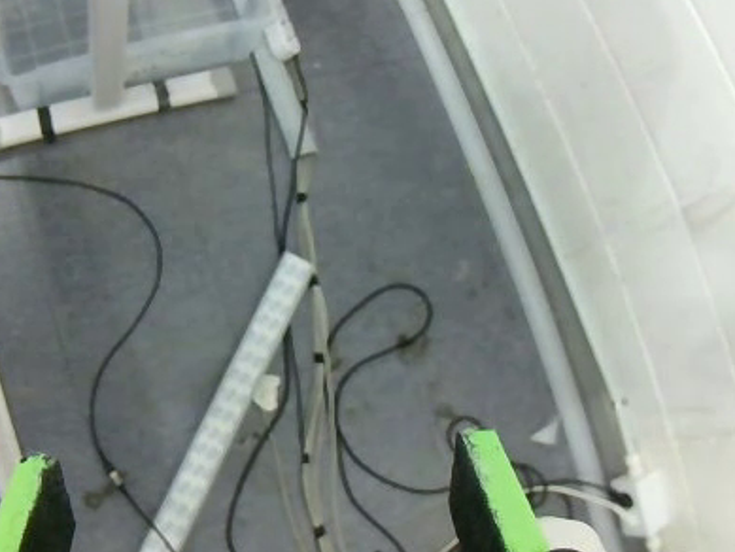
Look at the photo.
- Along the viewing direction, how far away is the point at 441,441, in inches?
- 50.4 in, roughly.
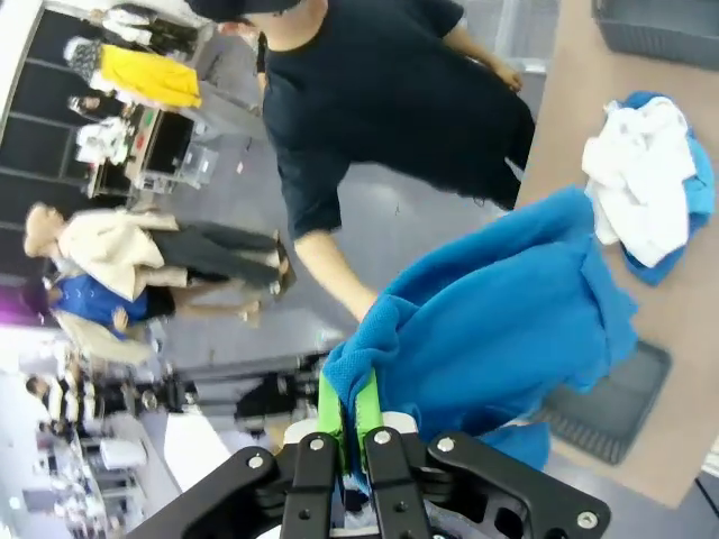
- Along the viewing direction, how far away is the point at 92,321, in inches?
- 80.8 in, roughly.
